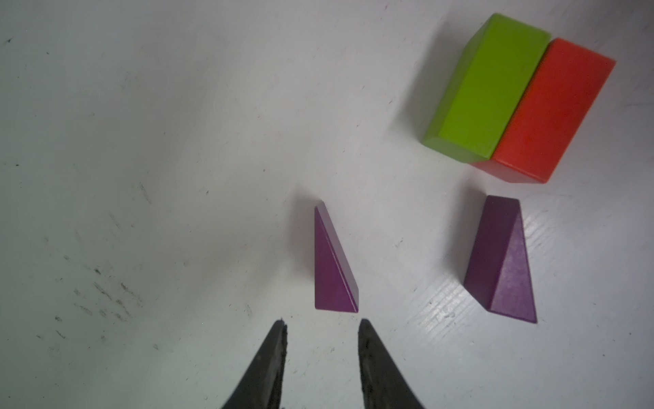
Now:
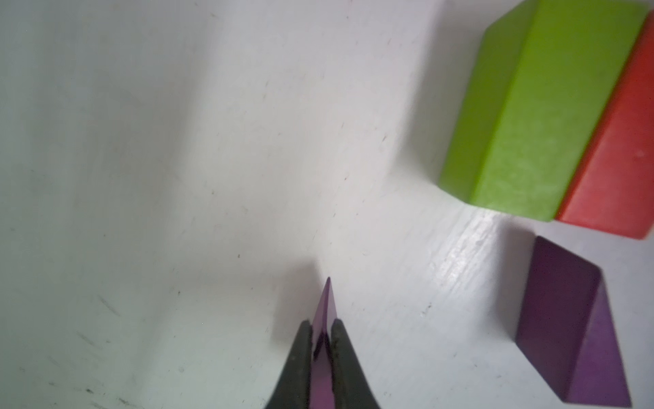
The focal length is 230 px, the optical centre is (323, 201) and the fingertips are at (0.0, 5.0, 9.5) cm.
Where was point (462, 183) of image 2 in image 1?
[435, 129]
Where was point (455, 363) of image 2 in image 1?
[414, 297]
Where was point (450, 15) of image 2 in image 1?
[446, 30]
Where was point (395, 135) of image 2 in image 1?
[398, 101]
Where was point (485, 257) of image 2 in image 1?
[448, 207]
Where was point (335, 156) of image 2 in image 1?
[353, 107]
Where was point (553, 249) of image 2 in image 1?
[495, 201]
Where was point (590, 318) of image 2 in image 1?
[511, 240]
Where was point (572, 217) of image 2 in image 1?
[501, 158]
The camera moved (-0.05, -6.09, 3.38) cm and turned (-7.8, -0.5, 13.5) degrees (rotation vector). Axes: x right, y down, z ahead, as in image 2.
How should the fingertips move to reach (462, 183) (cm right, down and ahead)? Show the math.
In image 1: (435, 129)
Lens distortion: small
With the camera's turn undone = (435, 129) rotated by (7.8, 0.5, -13.5) degrees = (420, 66)
Parallax in y = 66 - 183 = -117 px
Pixels from centre = 66 - 201 = -135 px
Depth = (focal length · move down - pixels from centre · move ahead) / parallax = (230 · (-6.09) - (-135) · 3.38) / (-117) = (-1400.7 - (-456.3)) / (-117) = -944.4 / (-117) = 8.1 cm
Right of the camera = (x - centre x) · depth / focal length = (462 - 323) · 8.1 / 230 = 4.9 cm
Down from the camera = (y - centre y) · depth / focal length = (183 - 201) · 8.1 / 230 = -0.6 cm
Offset = (right, down, depth) - fingertips = (4.9, -0.6, 8.1) - (0.0, 5.0, 9.5) = (4.9, -5.6, -1.4) cm
Between the fingers? no
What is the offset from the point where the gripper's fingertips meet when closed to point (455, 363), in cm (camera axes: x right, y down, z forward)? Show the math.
In image 1: (414, 297)
Lens distortion: small
With the camera's turn undone = (414, 297) rotated by (7.8, 0.5, -13.5) degrees = (428, 240)
Parallax in y = 240 - 363 = -123 px
Pixels from centre = 240 - 201 = 39 px
Depth = (focal length · move down - pixels from centre · move ahead) / parallax = (230 · (-6.09) - 39 · 3.38) / (-123) = (-1400.7 - 131.82) / (-123) = -1532.52 / (-123) = 12.5 cm
Right of the camera ≈ 7.3 cm
Down from the camera ≈ 8.3 cm
Offset = (right, down, depth) - fingertips = (7.3, 8.3, 12.5) - (0.0, 5.0, 9.5) = (7.3, 3.3, 3.0) cm
Between the fingers? no
